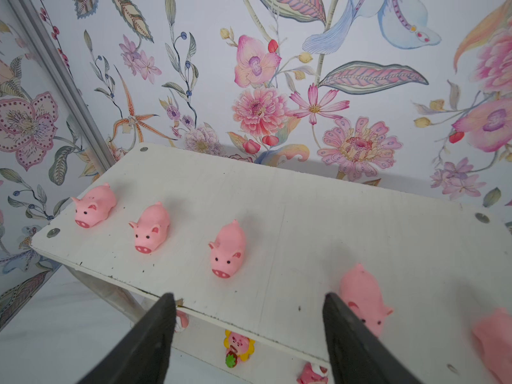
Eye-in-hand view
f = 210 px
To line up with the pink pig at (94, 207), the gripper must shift left.
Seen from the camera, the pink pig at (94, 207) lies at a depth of 23.3 cm.
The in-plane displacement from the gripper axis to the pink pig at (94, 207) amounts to 16.9 cm left and 3.7 cm down.
